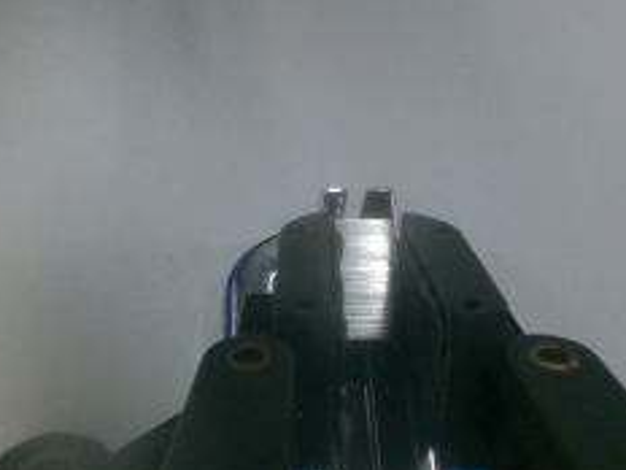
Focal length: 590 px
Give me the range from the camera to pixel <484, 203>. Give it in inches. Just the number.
6.5

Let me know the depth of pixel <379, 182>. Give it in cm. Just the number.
16.7

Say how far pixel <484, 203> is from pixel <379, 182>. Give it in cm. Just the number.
3.0

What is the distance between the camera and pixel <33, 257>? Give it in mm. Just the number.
153

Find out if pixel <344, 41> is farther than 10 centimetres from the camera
yes

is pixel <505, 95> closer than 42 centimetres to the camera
yes

